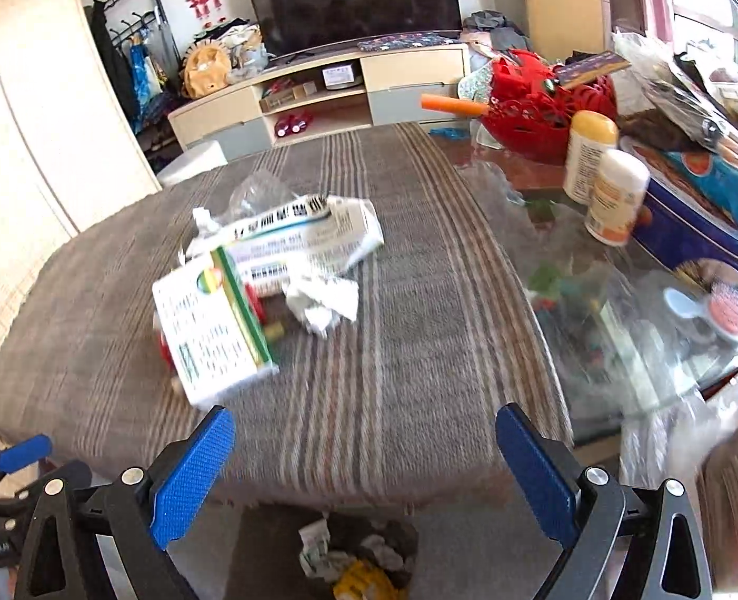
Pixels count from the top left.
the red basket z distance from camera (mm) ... 282
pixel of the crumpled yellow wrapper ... [363, 594]
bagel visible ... 0
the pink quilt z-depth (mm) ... pink quilt not found
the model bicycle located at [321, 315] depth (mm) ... can't see any model bicycle
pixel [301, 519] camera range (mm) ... 397
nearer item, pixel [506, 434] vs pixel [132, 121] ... pixel [506, 434]
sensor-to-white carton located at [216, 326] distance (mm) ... 201
